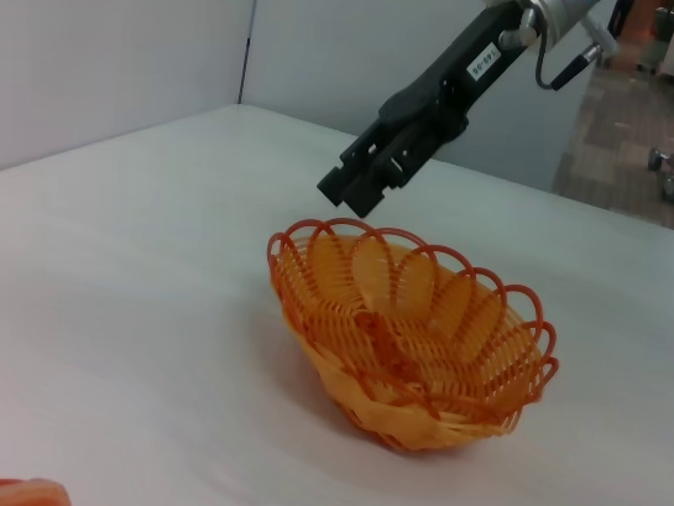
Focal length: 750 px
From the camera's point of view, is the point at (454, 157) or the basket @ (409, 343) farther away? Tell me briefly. Looks like the point at (454, 157).
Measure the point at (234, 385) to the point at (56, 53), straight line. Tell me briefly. 12.4 inches or so.
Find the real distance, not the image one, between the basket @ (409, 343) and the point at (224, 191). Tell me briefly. That's roughly 9.7 inches.
